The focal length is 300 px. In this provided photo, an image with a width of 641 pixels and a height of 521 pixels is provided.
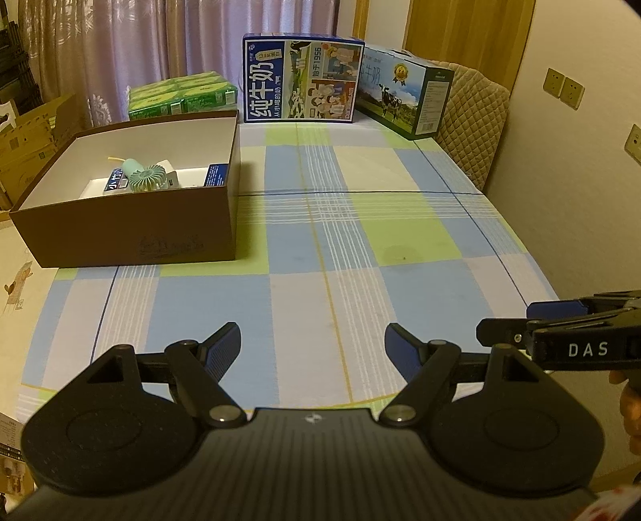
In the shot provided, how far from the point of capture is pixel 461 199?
545 millimetres

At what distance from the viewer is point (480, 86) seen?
772 mm

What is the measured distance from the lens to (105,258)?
0.347 meters

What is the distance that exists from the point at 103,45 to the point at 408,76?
5.308ft

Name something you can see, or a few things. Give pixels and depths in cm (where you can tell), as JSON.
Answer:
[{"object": "checked cloth", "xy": [361, 241], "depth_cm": 44.0}, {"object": "brown box", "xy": [132, 237], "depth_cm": 33.0}, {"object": "cardboard box", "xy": [32, 132]}, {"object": "mint fan", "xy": [144, 176], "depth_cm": 40.1}]

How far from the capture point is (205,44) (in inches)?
47.85

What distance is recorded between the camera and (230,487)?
1.53 inches

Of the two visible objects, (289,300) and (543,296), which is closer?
(289,300)

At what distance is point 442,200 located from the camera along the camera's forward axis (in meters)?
0.534

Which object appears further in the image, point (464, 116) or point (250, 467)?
point (464, 116)

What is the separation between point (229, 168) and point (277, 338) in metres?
0.205

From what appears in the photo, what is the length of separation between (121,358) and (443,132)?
1044 mm

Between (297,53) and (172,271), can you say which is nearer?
(172,271)

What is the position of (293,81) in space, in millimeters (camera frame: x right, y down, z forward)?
(-48, -413, 630)

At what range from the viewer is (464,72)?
2.434 feet

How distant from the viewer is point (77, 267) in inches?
13.70

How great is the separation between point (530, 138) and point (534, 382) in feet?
3.743

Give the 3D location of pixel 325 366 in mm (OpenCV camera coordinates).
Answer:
(12, 118, 301)
